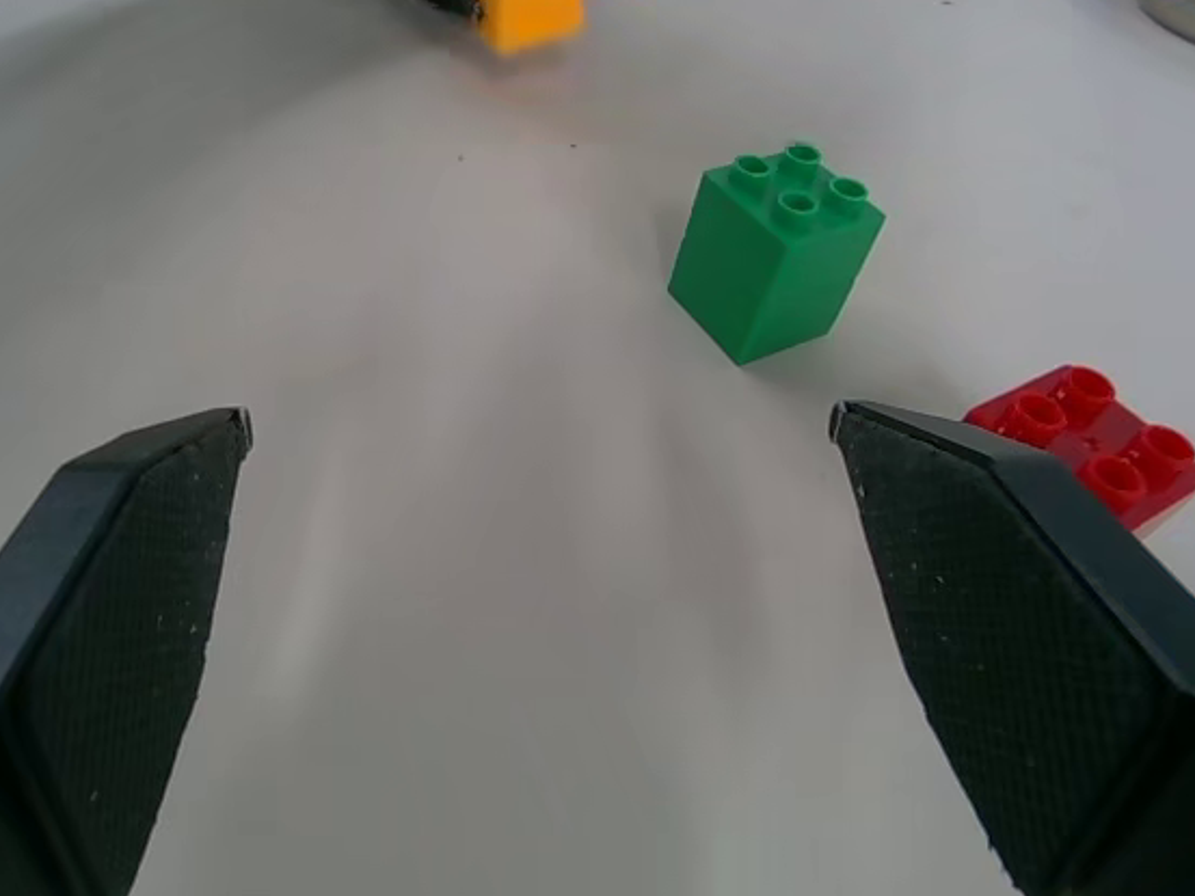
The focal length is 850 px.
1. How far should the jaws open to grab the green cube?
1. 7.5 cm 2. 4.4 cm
2
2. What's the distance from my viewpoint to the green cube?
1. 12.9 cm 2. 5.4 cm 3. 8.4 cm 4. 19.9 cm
4
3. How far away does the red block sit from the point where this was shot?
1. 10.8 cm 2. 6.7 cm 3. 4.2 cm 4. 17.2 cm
4
